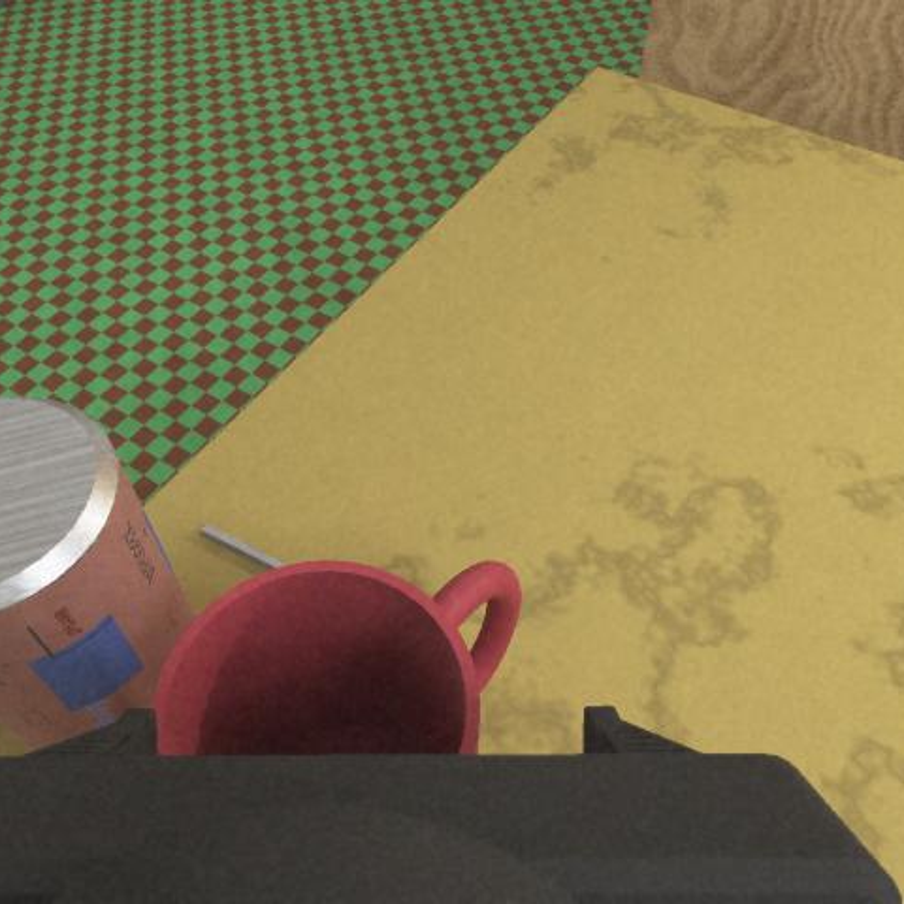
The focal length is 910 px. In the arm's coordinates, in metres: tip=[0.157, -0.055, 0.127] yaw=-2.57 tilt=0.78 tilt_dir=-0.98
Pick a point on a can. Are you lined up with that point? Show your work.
Can: at (19, 564)
Going straight down, the gripper lands at: (402, 902)
Error right in the image: about -0.082 m
Error up in the image: about 0.048 m
Image right, in the arm's axes = (cos(yaw), sin(yaw)) = (cos(-2.57), sin(-2.57)) = (-0.841, -0.541)
Image up, in the arm's axes = (-sin(yaw), cos(yaw)) = (0.541, -0.841)
Move = error right * image right + error up * image up = -0.082 * (-0.841, -0.541) + 0.048 * (0.541, -0.841) = (0.095, 0.004) m
Target = tip + move = (0.157, -0.055) + (0.095, 0.004) = (0.252, -0.051) m
Length of the move = sqrt(0.095^2 + 0.004^2) = 0.095 m
Lined up (within 0.02 m)? 0.095 >= 0.02, so no
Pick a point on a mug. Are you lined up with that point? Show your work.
Mug: at (336, 663)
Going straight down, the gripper lands at: (402, 902)
Error right in the image: about -0.017 m
Error up in the image: about 0.053 m
Image right, in the arm's axes = (cos(yaw), sin(yaw)) = (cos(-2.57), sin(-2.57)) = (-0.841, -0.541)
Image up, in the arm's axes = (-sin(yaw), cos(yaw)) = (0.541, -0.841)
Move = error right * image right + error up * image up = -0.017 * (-0.841, -0.541) + 0.053 * (0.541, -0.841) = (0.043, -0.035) m
Target = tip + move = (0.157, -0.055) + (0.043, -0.035) = (0.200, -0.090) m
Length of the move = sqrt(0.043^2 + (-0.035)^2) = 0.055 m
Lined up (within 0.02 m)? 0.055 >= 0.02, so no
